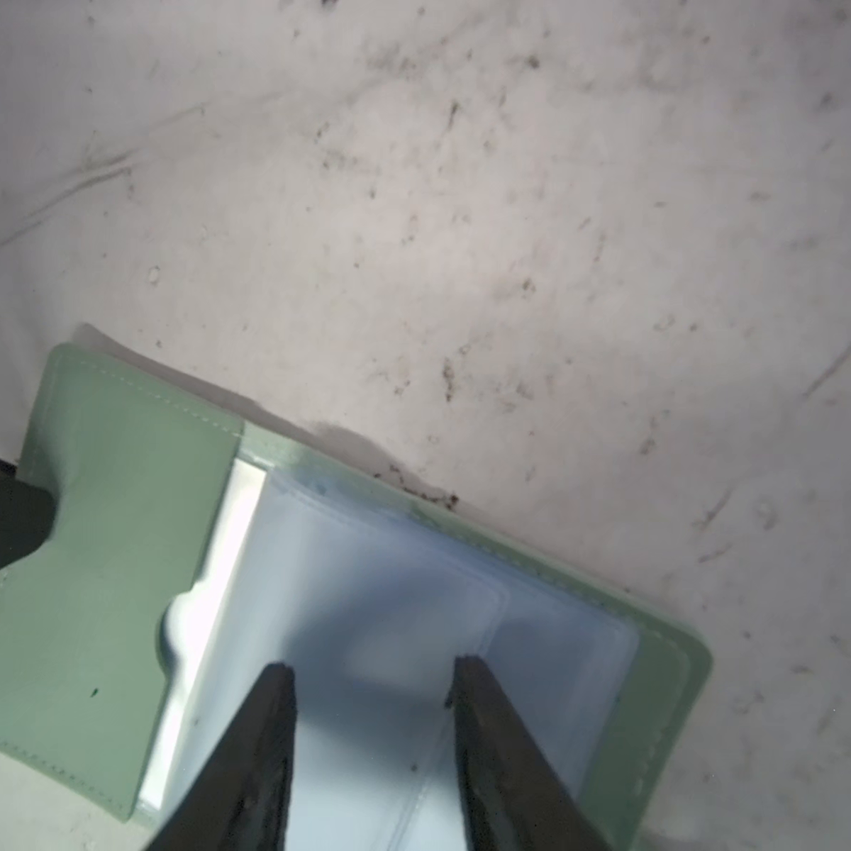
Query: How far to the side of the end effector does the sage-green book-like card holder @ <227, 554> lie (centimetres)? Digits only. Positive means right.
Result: -3.5
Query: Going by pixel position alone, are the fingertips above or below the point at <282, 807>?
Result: Above
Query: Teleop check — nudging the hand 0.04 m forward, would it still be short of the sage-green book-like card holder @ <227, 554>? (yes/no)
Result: No
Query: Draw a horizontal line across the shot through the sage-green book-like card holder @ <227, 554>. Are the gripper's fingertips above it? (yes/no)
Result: No
